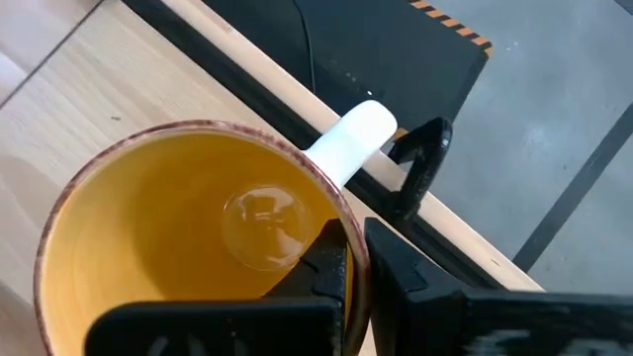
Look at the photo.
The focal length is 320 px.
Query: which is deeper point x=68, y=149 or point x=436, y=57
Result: point x=436, y=57
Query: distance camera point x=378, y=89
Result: approx. 645 mm
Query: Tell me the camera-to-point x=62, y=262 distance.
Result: approx. 94 mm
